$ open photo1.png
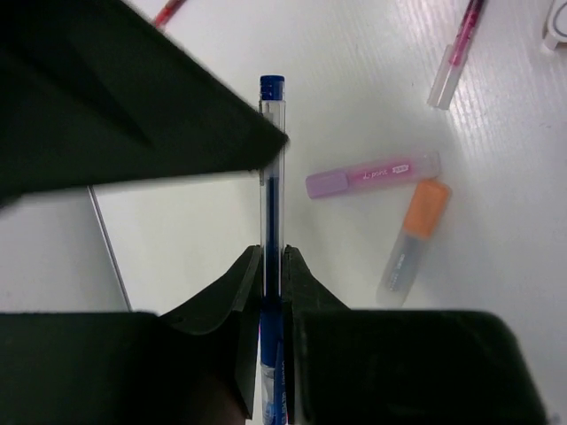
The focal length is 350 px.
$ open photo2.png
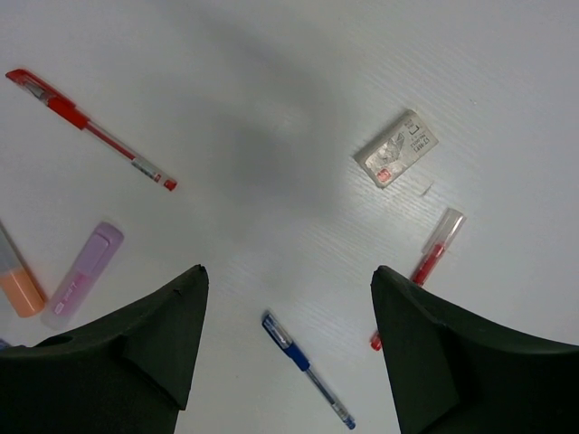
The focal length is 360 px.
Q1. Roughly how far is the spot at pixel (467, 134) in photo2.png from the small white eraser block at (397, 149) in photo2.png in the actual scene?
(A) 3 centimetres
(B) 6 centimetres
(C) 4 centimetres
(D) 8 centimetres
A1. B

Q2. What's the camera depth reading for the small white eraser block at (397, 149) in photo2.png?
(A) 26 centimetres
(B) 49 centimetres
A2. A

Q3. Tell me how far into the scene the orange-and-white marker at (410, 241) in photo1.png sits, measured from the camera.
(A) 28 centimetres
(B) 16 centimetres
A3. A

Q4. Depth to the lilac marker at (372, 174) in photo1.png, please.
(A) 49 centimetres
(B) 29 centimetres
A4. B

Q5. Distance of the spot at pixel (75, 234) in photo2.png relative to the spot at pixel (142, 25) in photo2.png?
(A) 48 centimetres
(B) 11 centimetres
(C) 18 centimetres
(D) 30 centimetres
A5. C

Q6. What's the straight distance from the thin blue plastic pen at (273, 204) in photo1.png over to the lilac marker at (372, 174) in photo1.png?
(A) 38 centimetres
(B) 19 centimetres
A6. B

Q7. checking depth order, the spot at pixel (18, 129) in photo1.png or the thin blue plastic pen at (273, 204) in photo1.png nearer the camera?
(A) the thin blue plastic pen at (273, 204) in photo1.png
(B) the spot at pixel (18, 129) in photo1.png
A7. B

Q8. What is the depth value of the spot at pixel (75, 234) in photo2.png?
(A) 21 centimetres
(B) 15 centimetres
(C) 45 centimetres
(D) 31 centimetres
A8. D

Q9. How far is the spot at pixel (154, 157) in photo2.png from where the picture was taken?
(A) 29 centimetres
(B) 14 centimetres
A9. A

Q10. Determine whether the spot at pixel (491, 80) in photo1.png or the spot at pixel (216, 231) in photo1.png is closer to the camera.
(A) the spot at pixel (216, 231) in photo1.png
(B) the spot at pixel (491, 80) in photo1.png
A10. B

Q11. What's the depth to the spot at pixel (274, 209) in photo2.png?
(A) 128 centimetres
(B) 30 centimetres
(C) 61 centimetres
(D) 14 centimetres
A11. B

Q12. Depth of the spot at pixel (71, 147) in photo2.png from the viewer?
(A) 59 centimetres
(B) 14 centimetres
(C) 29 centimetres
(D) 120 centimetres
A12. C

